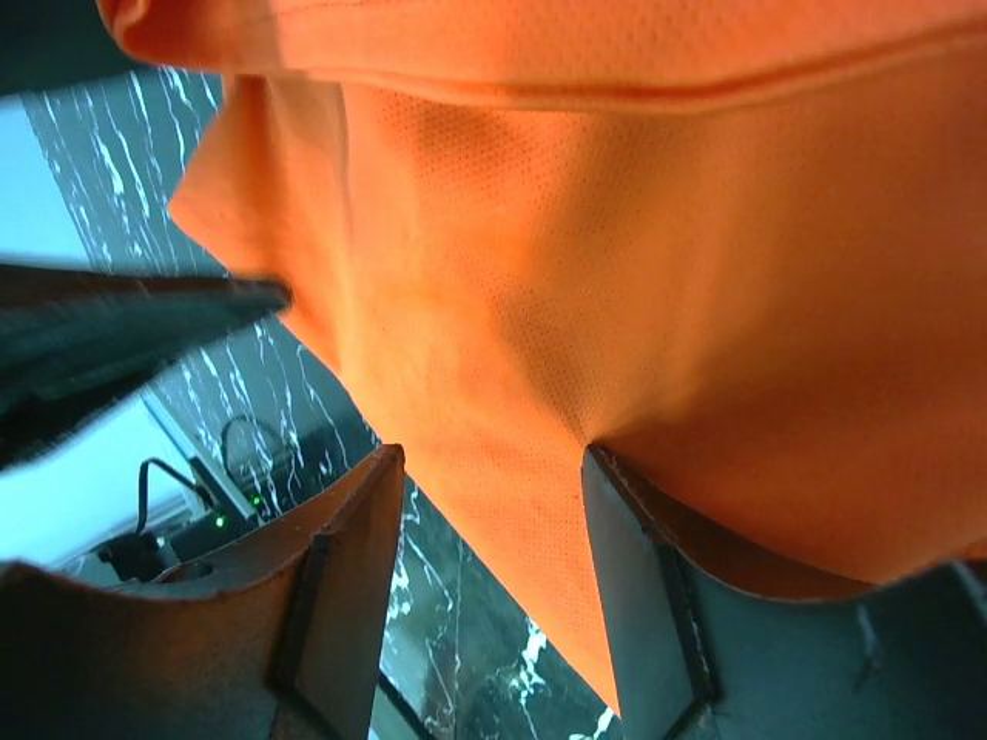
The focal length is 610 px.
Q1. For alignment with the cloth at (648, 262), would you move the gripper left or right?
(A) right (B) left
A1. (A)

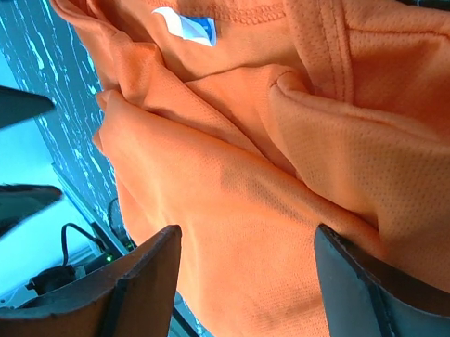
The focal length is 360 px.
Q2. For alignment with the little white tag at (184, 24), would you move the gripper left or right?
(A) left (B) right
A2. (A)

